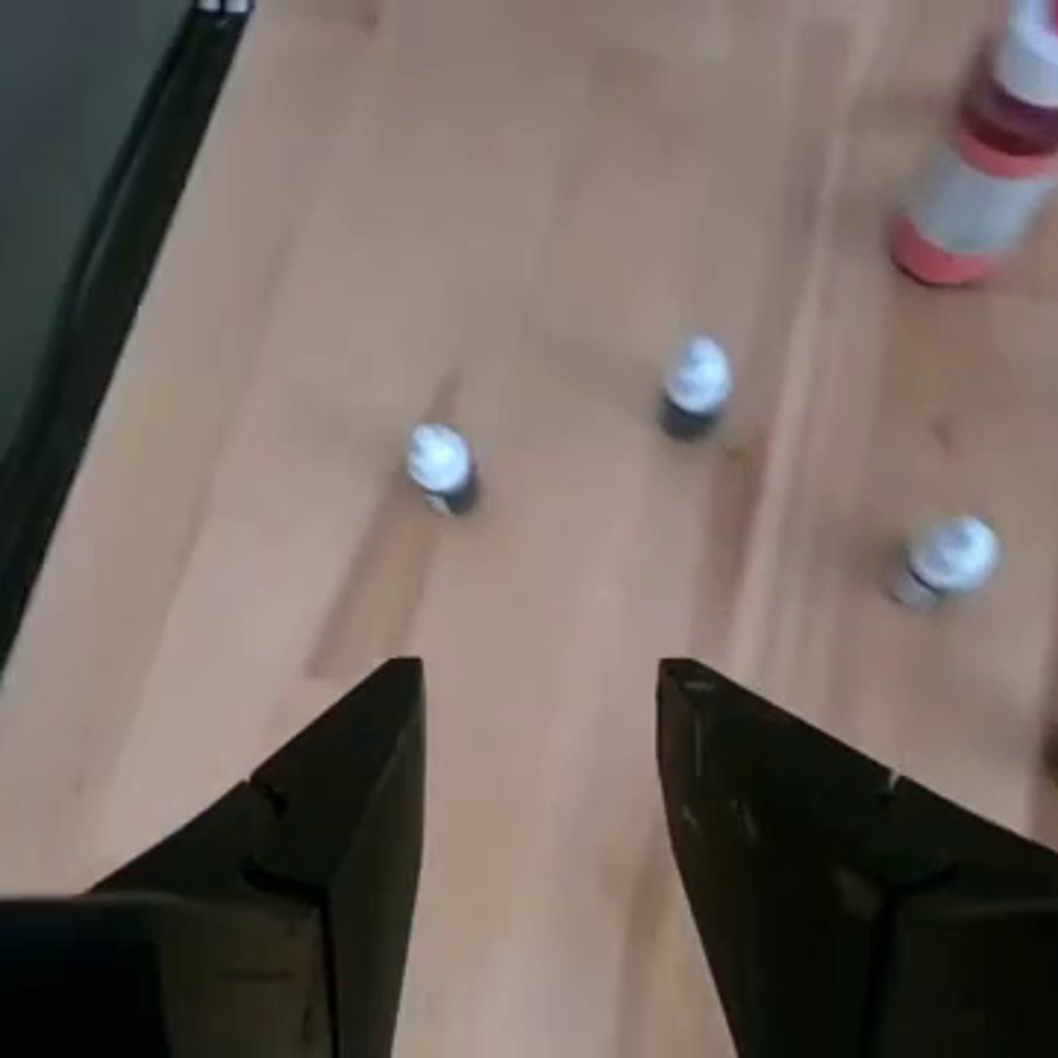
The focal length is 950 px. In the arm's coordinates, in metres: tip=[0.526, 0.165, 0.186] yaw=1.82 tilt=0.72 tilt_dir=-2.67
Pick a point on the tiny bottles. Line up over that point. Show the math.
Tiny bottles: pixel (442, 465)
Going straight down, the gripper lands at: (613, 796)
Offset right in the image ≈ -0.044 m
Offset up in the image ≈ 0.092 m
Image right, in the arm's axes = (cos(yaw), sin(yaw)) = (cos(1.82), sin(1.82)) = (-0.247, 0.969)
Image up, in the arm's axes = (-sin(yaw), cos(yaw)) = (-0.969, -0.247)
Move = offset right × image right + offset up × image up = -0.044 × (-0.247, 0.969) + 0.092 × (-0.969, -0.247) = (-0.078, -0.065) m
Goal = tip + move = (0.526, 0.165) + (-0.078, -0.065) = (0.448, 0.100) m
Distance to move = √((-0.078)² + (-0.065)²) = 0.102 m
Lined up before moving (within 0.02 m)? 0.102 ≥ 0.02, so no
